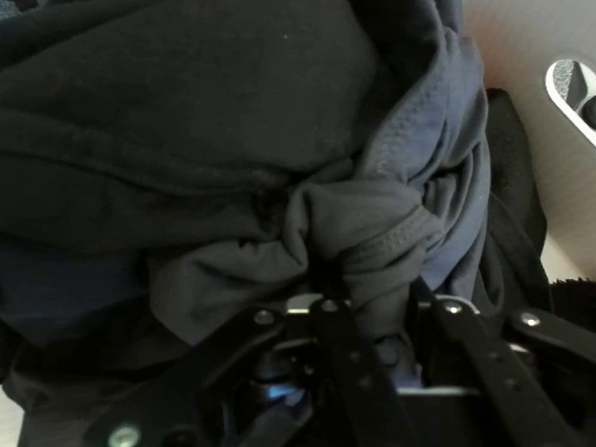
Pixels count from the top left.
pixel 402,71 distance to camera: 15.2 cm
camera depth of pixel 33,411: 16.9 cm
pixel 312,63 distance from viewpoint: 13.8 cm
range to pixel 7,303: 12.9 cm
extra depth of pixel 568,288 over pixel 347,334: 18.2 cm
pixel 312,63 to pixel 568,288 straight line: 24.0 cm
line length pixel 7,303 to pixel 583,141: 26.8 cm
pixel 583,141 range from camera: 24.4 cm
